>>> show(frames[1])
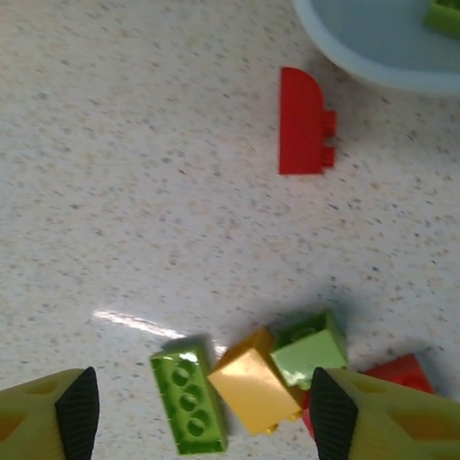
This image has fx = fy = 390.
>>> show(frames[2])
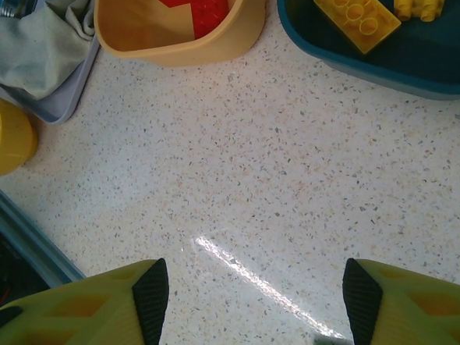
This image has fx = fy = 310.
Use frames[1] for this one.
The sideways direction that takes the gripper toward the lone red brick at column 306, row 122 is right.
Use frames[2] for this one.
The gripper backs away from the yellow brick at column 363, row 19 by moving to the left.
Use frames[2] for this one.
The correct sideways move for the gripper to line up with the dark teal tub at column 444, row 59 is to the right.
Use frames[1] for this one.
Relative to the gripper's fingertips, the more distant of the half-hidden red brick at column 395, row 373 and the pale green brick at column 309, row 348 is the half-hidden red brick.
